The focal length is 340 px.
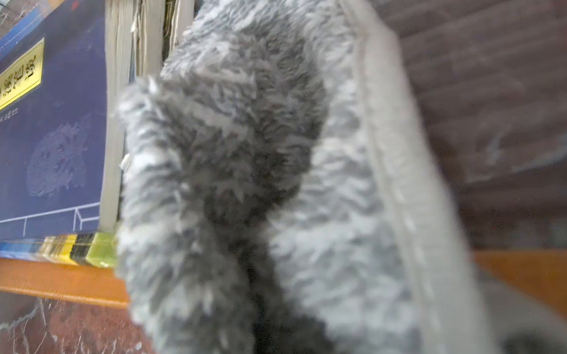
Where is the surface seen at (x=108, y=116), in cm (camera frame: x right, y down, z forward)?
(-8.2, -2.6, 14.6)

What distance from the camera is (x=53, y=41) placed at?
187mm

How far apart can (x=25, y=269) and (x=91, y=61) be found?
131 mm

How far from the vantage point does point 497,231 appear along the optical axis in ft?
0.356

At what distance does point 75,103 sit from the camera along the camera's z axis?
0.533 feet

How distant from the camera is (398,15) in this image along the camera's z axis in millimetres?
133

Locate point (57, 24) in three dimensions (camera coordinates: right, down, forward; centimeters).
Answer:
(-14.4, -9.0, 18.8)

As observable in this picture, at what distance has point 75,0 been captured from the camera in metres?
0.178

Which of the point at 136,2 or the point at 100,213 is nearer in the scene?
the point at 100,213

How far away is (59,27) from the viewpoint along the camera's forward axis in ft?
0.607

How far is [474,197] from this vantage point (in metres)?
0.112

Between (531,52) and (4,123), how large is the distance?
28.5cm

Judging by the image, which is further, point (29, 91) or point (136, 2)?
point (29, 91)

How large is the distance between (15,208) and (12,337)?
4.34 inches

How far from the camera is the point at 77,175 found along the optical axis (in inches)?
5.94

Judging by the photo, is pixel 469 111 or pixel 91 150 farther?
pixel 91 150

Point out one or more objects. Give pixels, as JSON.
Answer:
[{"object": "fluffy grey cloth", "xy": [244, 151]}]

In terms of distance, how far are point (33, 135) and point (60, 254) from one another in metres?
0.072
